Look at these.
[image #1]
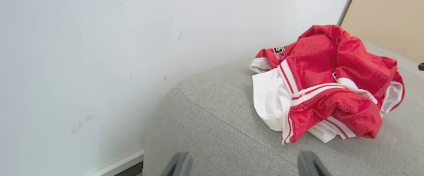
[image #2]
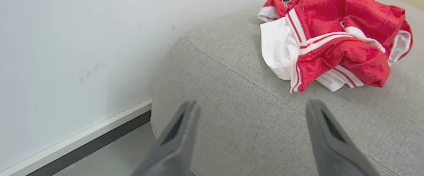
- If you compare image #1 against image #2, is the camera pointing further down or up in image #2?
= down
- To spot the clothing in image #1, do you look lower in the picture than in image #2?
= yes
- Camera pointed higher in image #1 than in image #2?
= yes
